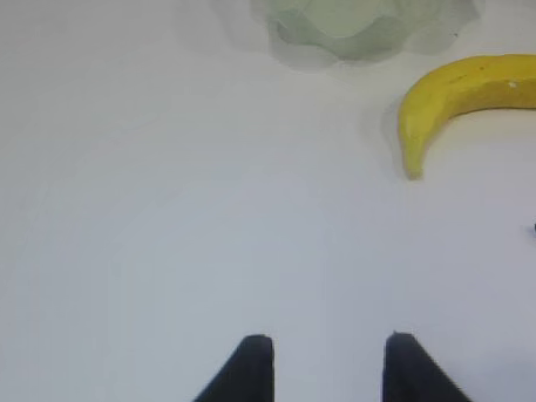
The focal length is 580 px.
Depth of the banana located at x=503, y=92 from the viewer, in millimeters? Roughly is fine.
460
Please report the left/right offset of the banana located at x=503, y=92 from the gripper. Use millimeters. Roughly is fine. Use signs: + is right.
143
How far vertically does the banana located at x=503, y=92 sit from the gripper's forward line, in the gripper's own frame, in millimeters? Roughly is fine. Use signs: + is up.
7
